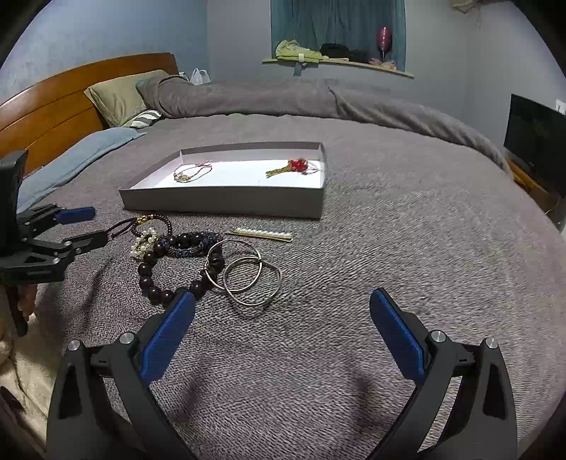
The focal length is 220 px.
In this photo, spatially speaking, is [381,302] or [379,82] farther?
[379,82]

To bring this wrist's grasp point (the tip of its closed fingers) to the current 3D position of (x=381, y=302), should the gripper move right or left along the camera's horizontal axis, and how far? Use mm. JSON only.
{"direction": "right", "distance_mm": 48}

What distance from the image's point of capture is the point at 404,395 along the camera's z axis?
9.8 centimetres

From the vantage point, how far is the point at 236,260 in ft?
0.61

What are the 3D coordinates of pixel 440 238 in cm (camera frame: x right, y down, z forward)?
(17.7, 0.8, 19.2)

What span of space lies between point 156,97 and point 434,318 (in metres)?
1.40

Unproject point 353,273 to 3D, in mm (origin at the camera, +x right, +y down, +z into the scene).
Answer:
(59, 34, 167)

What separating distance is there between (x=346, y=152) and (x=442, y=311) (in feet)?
1.20

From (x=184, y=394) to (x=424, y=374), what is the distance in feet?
0.48

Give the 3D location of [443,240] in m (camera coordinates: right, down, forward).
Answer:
(0.180, 0.009, 0.190)

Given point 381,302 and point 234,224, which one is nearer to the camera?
point 381,302

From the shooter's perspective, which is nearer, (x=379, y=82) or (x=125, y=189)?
(x=125, y=189)

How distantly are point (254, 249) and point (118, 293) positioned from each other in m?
0.14

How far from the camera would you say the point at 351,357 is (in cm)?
12.7

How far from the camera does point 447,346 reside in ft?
0.18

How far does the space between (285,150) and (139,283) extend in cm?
31.6

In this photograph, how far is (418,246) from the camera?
0.18m

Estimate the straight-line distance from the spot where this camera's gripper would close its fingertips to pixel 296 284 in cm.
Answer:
3.9

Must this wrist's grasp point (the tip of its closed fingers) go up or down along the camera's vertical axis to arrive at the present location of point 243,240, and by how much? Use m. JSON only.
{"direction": "up", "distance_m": 0.028}

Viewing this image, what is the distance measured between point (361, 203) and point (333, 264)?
0.11 m

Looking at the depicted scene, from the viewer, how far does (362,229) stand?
0.693 feet

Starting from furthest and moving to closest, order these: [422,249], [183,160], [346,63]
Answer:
[346,63] → [183,160] → [422,249]

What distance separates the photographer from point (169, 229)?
0.23 metres

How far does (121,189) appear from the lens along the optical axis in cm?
26.2

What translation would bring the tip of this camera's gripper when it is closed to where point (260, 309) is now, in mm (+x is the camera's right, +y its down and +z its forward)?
(-16, 22, 28)

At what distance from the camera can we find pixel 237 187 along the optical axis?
8.75 inches

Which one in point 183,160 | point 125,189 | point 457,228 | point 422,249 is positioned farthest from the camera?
point 183,160
